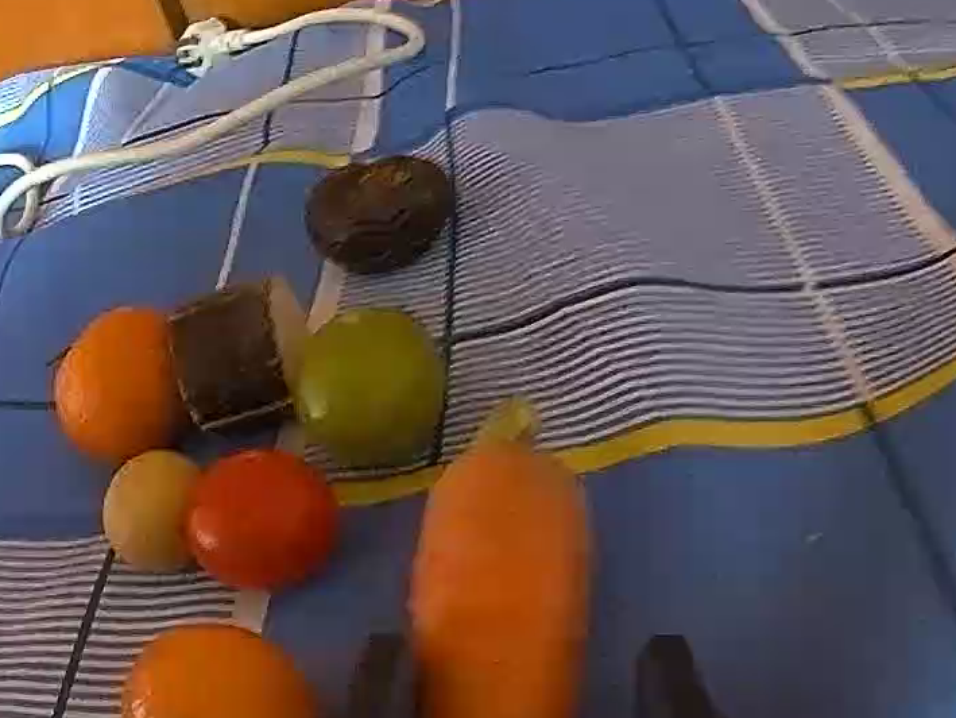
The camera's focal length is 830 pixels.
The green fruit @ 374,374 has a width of 3.1 cm.
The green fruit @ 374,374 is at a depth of 16.5 cm.
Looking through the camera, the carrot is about 12.2 cm away.
